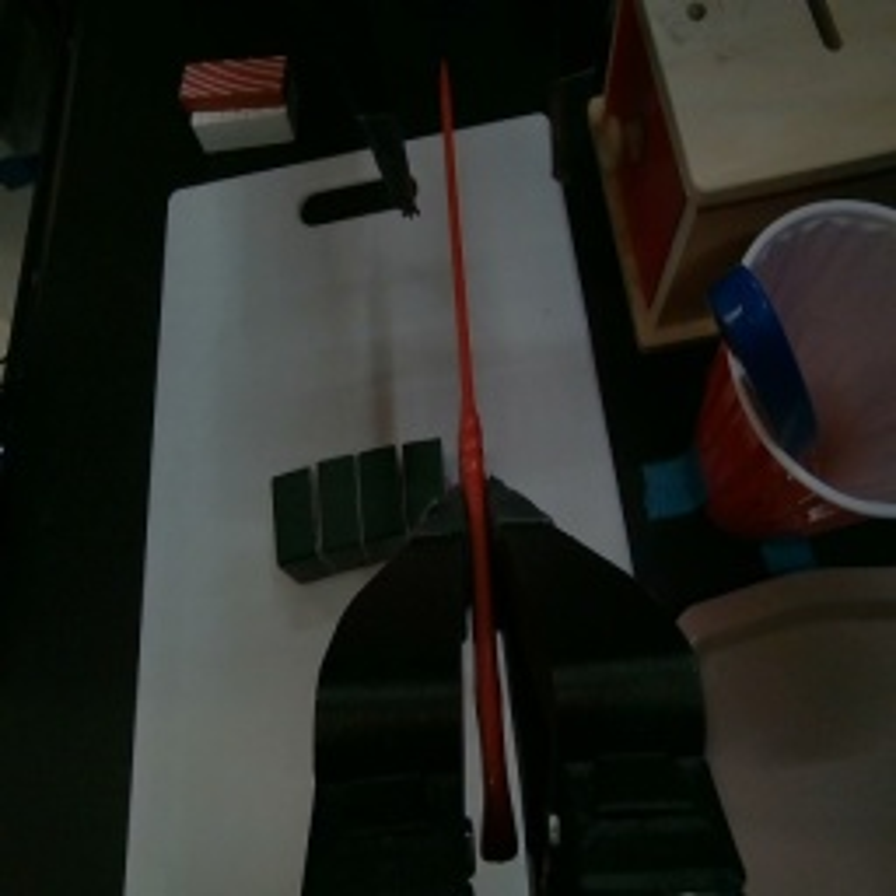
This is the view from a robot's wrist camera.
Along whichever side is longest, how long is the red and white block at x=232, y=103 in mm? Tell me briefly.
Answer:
Maybe 69 mm.
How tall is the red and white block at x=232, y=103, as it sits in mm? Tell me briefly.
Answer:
I'd say 37 mm.
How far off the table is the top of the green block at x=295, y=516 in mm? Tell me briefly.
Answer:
It reaches 36 mm.
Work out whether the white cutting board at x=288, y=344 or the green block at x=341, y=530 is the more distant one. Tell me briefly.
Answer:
Farther: the white cutting board
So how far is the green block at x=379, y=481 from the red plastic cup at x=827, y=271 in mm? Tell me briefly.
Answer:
About 218 mm, straight-line.
